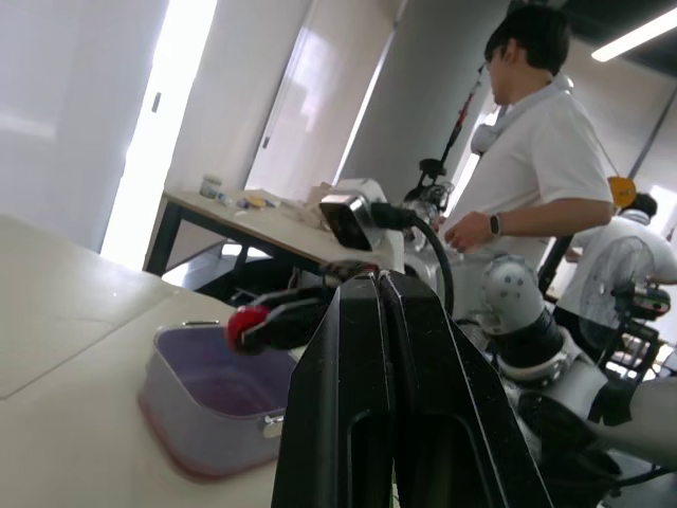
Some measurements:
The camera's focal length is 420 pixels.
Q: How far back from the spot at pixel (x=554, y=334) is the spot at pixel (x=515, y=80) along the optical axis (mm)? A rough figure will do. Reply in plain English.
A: 683 mm.
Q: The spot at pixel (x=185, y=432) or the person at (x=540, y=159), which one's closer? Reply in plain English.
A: It's the spot at pixel (x=185, y=432).
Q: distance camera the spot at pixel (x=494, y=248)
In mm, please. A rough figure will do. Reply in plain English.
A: Depth: 993 mm.
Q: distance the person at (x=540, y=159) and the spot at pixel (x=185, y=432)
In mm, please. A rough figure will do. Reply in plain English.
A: Somewhere around 911 mm.
